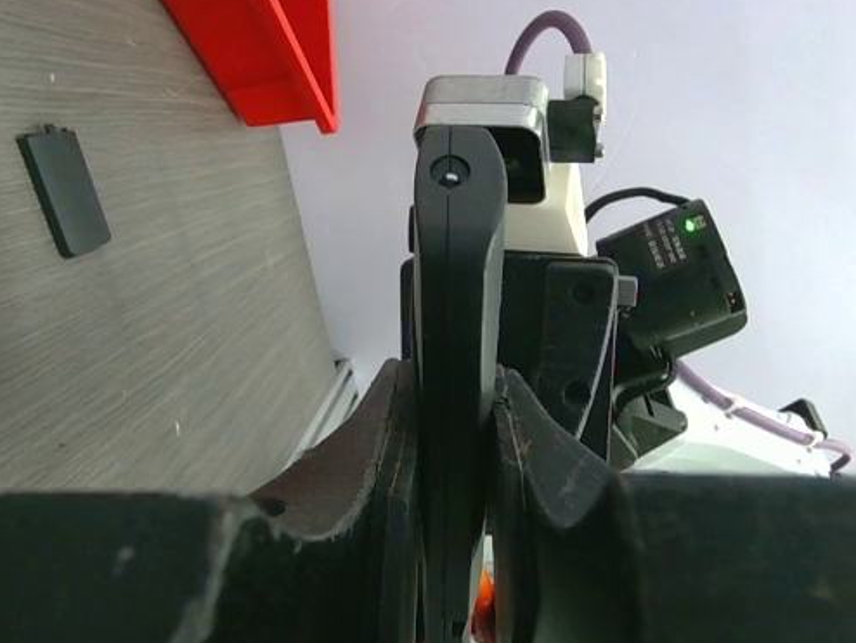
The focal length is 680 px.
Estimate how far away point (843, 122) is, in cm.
73.2
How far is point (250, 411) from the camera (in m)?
0.495
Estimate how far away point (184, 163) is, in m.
0.455
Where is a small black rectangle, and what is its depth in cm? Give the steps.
Position in the image: (58, 170)
Endpoints: (43, 130), (88, 252)
Apparent size = √((88 − 43)² + (252 − 130)²) = 130 px
Physical size ≈ 5.8 cm
Distance = focal length × physical size ÷ apparent size = 680 × 5.8 ÷ 130 = 30.3 cm
